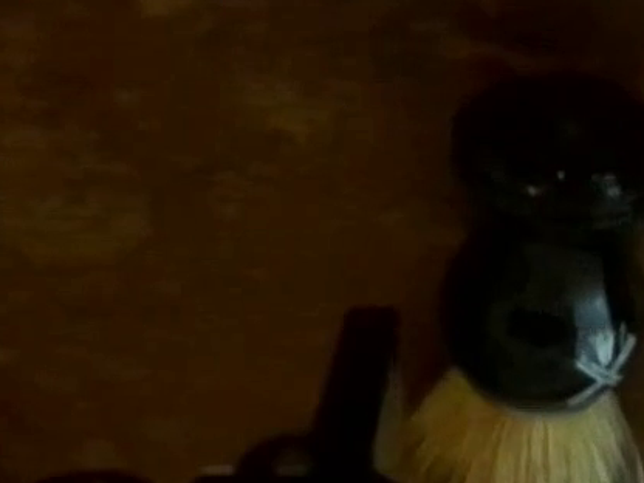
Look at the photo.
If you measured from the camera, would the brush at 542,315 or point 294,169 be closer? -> the brush at 542,315
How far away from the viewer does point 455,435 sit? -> roughly 20.2 cm
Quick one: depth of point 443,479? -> roughly 20.3 cm
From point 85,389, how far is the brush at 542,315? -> roughly 11.7 cm
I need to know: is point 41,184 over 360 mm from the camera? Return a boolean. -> false
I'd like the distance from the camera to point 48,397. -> roughly 26.1 cm
